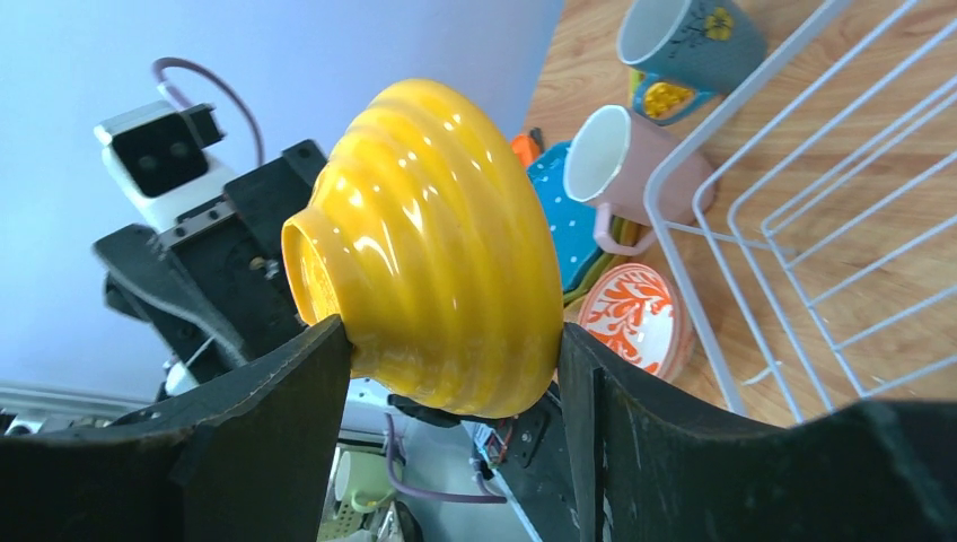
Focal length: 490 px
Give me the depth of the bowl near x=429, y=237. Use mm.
124mm
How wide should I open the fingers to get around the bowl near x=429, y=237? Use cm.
6.6cm
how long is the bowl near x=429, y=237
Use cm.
9.8cm
